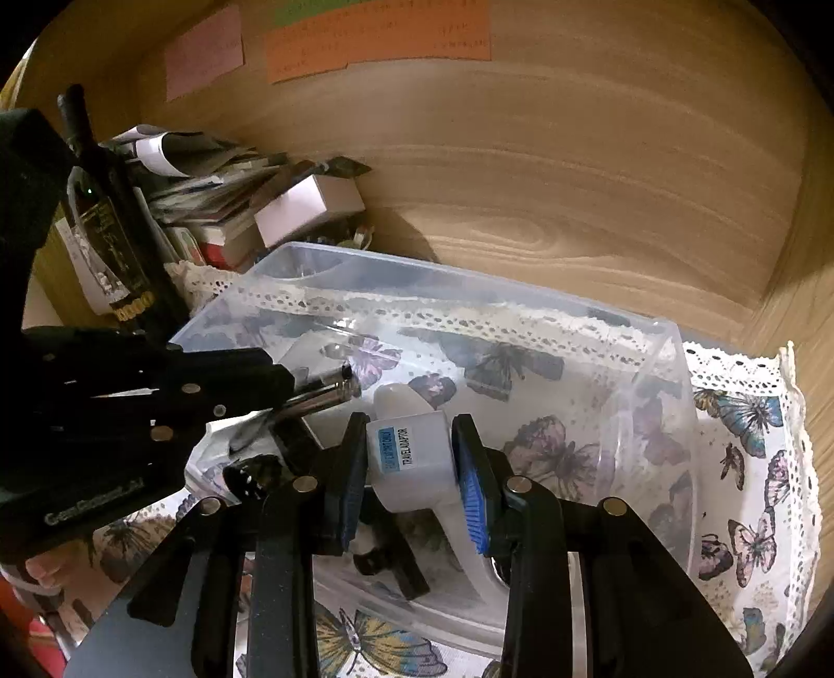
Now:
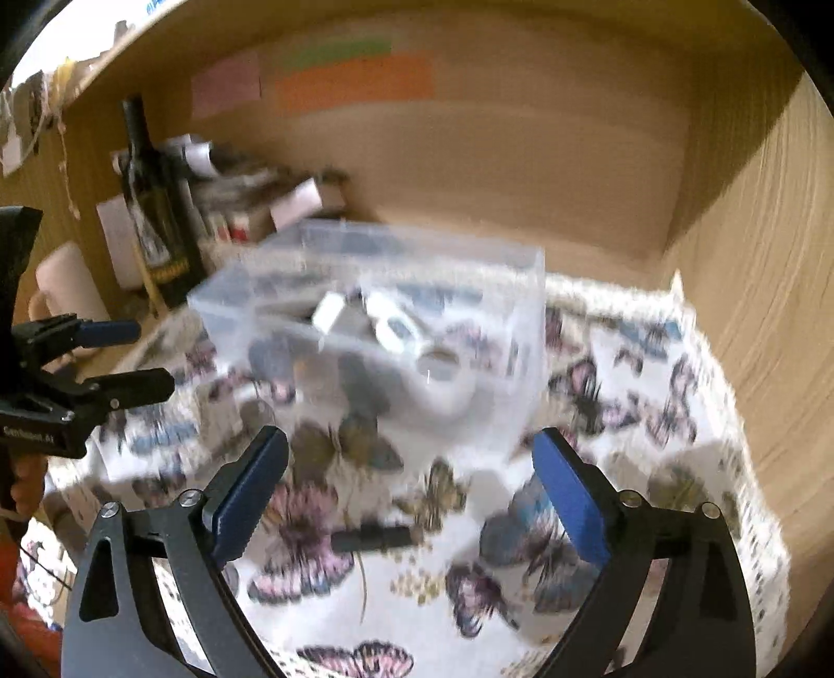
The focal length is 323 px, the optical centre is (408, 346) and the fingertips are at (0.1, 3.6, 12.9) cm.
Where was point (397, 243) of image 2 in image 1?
[437, 275]
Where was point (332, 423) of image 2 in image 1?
[346, 608]
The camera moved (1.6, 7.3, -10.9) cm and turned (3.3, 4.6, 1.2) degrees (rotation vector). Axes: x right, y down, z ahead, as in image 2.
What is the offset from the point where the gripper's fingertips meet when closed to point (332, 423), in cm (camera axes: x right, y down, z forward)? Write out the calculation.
Match in image 1: (346, 608)
Lens distortion: too large to triangulate
Depth by eye ~ 21.2 cm
Right of the camera ~ -5.2 cm
Down from the camera ~ 5.3 cm
From the fingertips = (right, down, depth) - fingertips = (-5.2, 5.3, 21.2) - (0.1, 3.6, 12.9) = (-5.3, 1.7, 8.3) cm
Between the fingers? no
